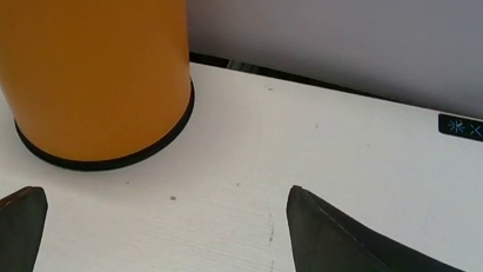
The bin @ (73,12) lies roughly 275 mm from the fingertips.
